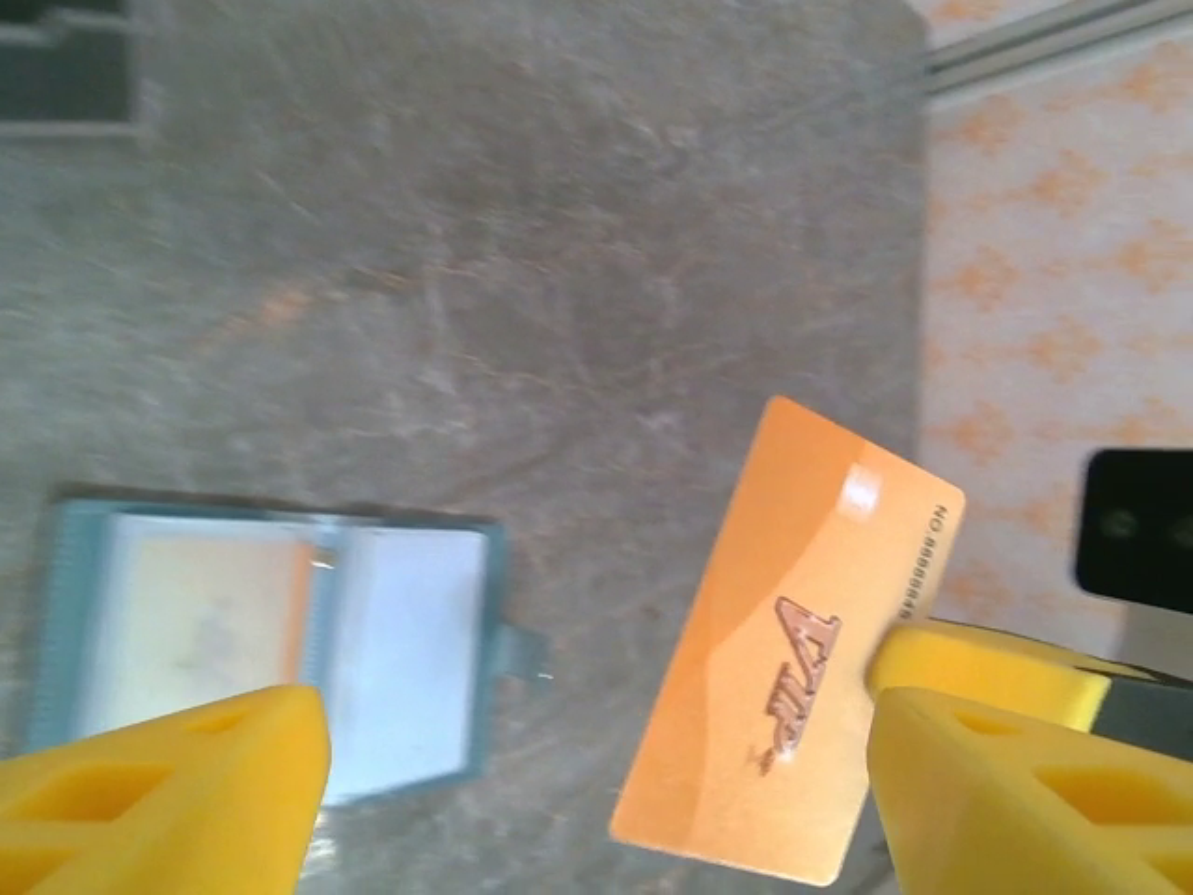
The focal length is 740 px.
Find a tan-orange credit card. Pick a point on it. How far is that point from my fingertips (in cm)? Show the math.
Where the fingertips would meet: at (596, 720), depth ≈ 9.4 cm
Tan-orange credit card: at (748, 774), depth ≈ 13.5 cm
Ahead = object depth - fingertip depth = 13.5 - 9.4 = 4.1 cm
Right of the fingertips ≈ 2.9 cm
Down from the fingertips ≈ 2.5 cm
Straight-line distance = √(ahead² + right² + down²) = √(4.1² + 2.9² + 2.5²) = 5.6 cm
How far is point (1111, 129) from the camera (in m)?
0.599
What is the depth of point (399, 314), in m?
0.278
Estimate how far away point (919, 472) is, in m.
0.146
